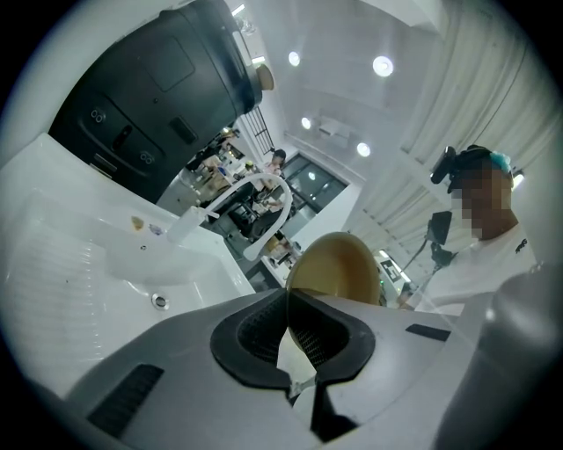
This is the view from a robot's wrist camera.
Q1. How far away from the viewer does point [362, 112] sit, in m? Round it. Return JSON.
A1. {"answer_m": 2.6}

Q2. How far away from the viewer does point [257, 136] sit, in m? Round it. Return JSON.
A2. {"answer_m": 5.1}

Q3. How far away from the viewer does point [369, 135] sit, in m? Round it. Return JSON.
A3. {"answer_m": 3.0}

